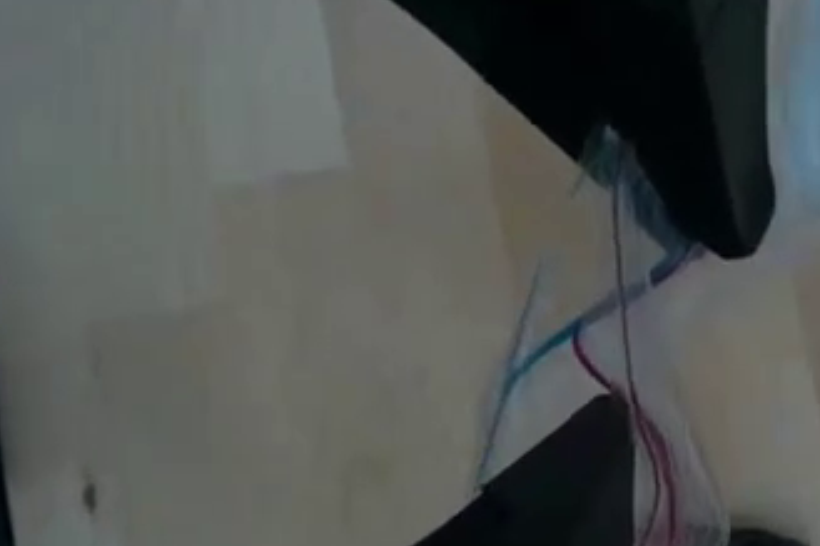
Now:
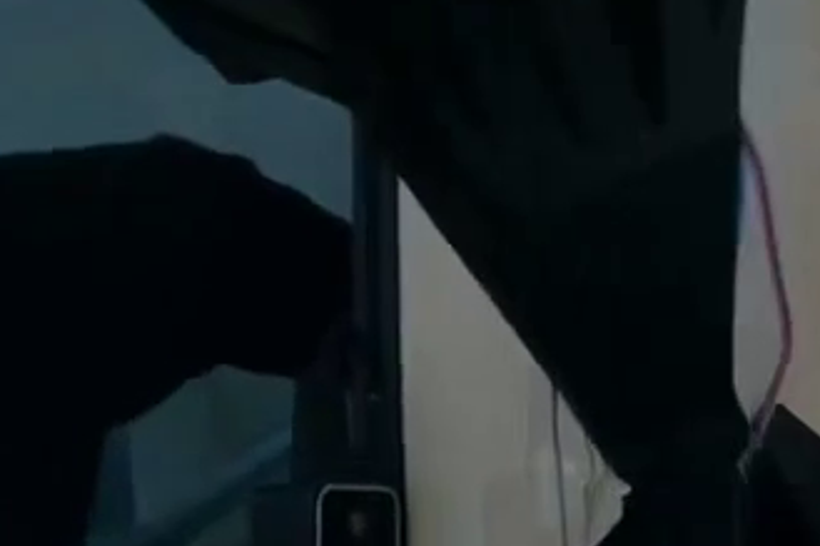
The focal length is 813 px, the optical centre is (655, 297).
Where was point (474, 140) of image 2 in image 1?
moved
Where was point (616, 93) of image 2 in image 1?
moved
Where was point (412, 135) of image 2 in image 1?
moved
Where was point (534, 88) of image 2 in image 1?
moved
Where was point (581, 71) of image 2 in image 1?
moved
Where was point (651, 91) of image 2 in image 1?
moved
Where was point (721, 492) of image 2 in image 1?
on the gripper
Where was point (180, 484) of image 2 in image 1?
out of view
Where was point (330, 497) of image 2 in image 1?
out of view
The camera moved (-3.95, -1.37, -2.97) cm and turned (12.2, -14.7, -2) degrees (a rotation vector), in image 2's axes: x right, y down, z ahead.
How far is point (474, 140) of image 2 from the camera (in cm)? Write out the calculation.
Same point in image 1: it moved, so can't triangulate
Depth ≈ 7.7 cm
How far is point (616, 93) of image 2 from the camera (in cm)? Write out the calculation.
Same point in image 1: it moved, so can't triangulate
Depth ≈ 7.9 cm
